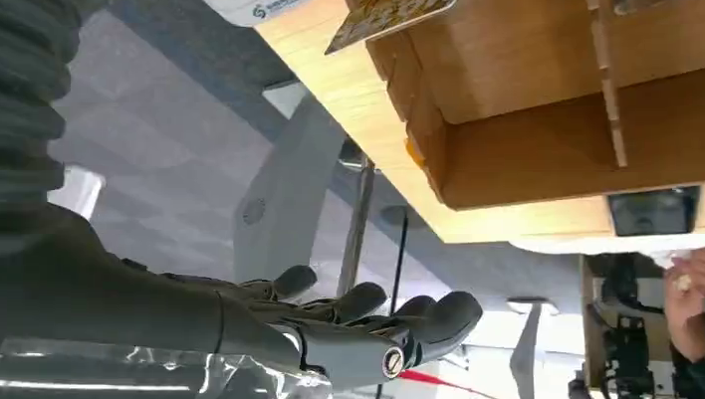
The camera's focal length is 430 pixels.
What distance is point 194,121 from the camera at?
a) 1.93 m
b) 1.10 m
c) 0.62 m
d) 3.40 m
a
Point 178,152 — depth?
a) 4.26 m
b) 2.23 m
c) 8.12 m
b
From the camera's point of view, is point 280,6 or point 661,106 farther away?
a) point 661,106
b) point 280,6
b
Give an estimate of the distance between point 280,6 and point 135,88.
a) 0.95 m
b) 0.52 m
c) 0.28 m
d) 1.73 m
d
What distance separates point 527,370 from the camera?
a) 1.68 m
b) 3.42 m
b
